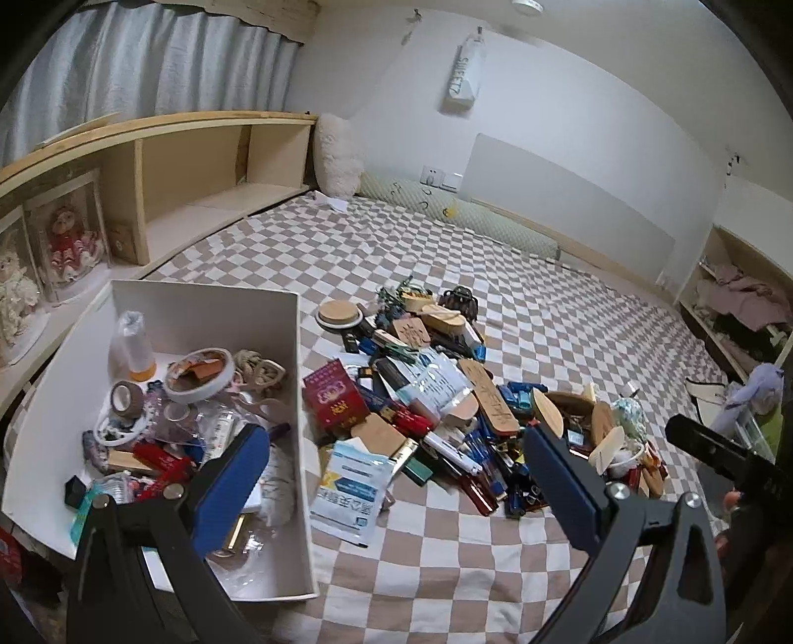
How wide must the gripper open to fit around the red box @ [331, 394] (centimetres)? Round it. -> 6
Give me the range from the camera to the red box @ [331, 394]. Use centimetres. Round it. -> 35
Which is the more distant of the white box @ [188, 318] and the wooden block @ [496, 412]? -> wooden block
